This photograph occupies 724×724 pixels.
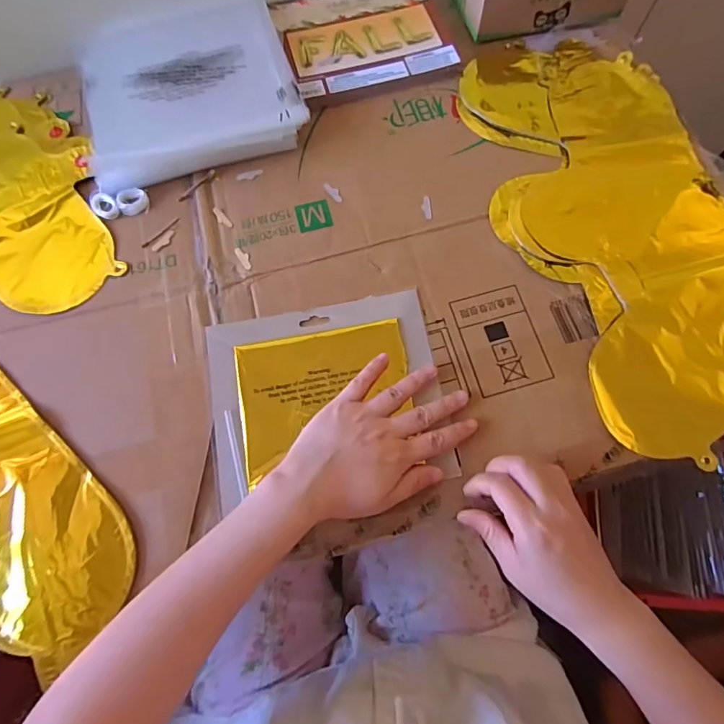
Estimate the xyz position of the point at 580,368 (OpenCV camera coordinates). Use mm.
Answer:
(188, 2, 406)

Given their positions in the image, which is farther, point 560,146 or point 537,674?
point 537,674

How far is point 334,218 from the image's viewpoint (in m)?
0.451

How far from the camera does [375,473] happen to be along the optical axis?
364 millimetres

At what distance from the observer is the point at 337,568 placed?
591mm

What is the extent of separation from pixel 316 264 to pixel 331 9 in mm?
346

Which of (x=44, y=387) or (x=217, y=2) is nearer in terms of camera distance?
(x=44, y=387)

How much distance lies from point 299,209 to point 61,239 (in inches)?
9.34

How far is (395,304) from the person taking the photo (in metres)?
0.427

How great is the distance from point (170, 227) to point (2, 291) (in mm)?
165

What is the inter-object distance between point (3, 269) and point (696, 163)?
2.276 feet

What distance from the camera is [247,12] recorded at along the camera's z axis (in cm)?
50.0

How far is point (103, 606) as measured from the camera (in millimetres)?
373

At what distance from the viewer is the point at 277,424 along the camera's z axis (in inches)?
15.78

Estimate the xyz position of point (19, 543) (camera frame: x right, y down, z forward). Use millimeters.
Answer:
(-269, 137, 387)

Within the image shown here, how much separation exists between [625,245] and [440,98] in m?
0.251

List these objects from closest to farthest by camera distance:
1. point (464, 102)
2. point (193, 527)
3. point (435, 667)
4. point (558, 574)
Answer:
point (558, 574)
point (193, 527)
point (435, 667)
point (464, 102)

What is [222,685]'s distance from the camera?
19.32 inches

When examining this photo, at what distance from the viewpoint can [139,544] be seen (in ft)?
1.260

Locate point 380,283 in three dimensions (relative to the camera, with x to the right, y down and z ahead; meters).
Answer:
(0.017, -0.077, 0.431)

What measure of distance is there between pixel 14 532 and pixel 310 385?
0.256m

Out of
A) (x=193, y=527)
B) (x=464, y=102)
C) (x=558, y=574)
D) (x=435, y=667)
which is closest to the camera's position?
(x=558, y=574)

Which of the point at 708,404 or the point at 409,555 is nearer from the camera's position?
the point at 708,404
